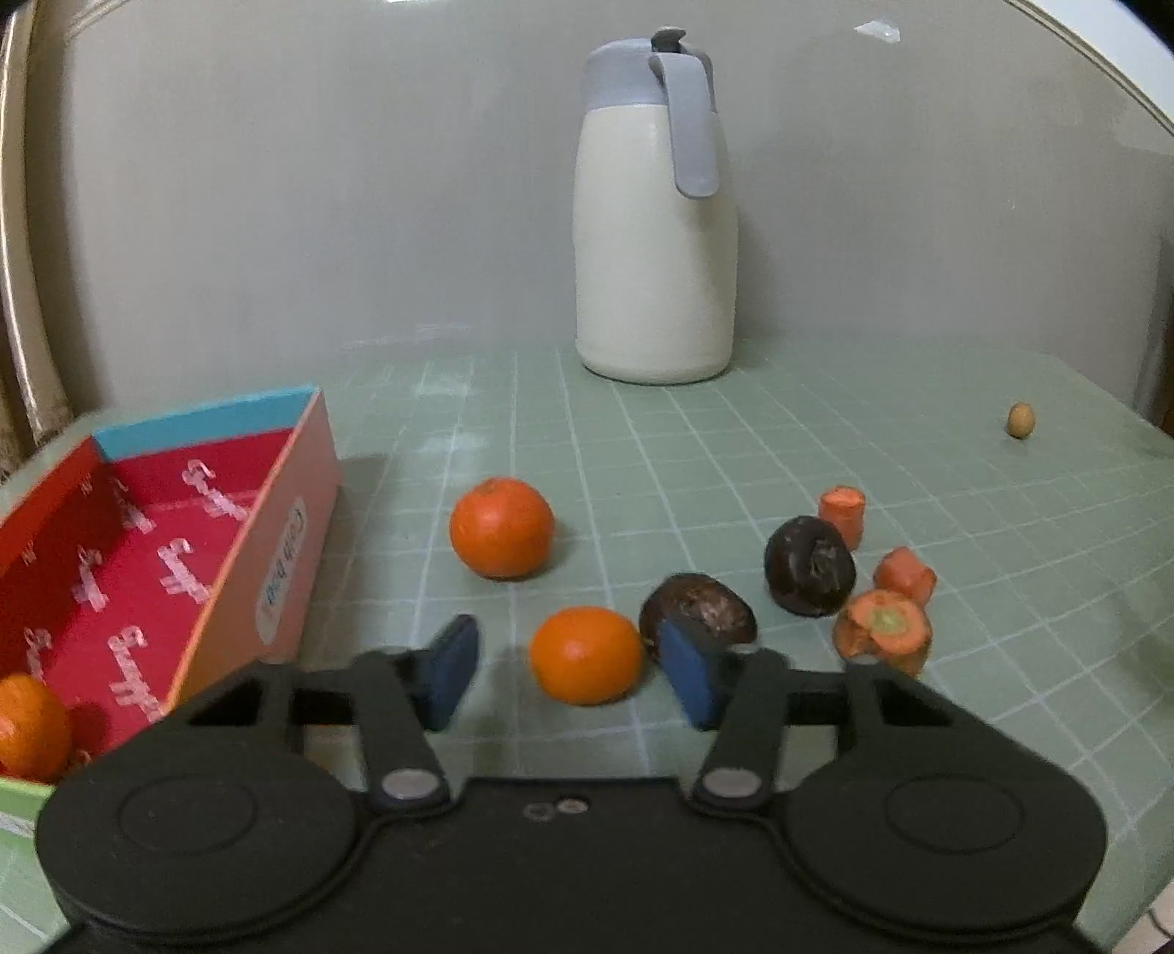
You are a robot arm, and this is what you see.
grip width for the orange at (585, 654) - 33 mm
